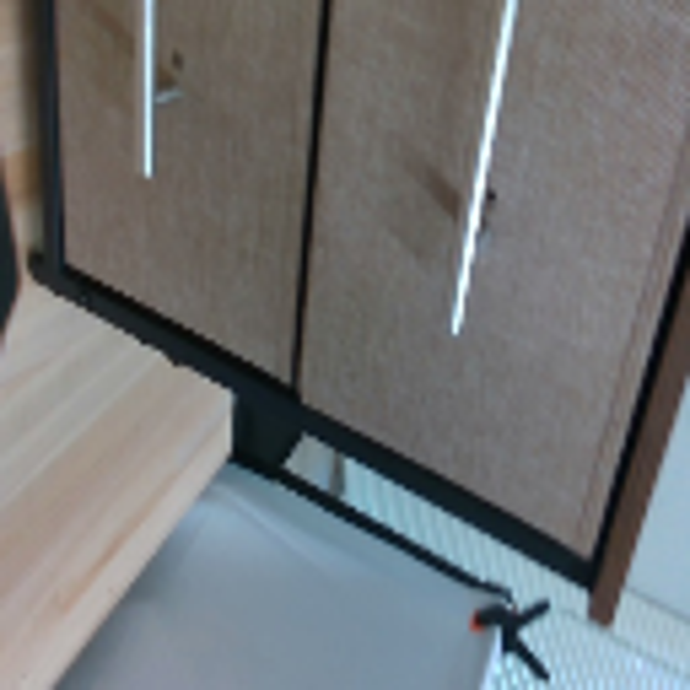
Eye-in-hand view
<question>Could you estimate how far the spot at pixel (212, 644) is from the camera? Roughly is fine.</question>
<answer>Looks like 31 in.</answer>
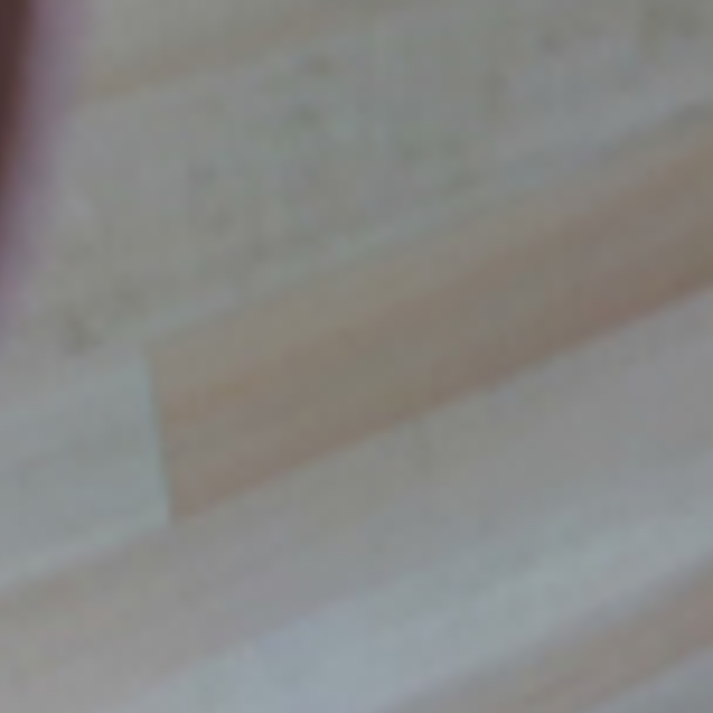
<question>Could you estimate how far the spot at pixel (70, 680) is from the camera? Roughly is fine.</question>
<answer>Looks like 9 in.</answer>
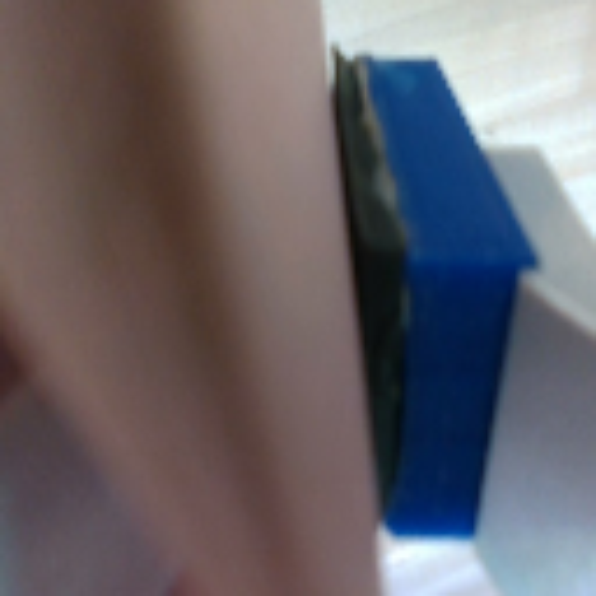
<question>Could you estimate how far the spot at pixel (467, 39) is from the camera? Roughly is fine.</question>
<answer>Looks like 11 in.</answer>
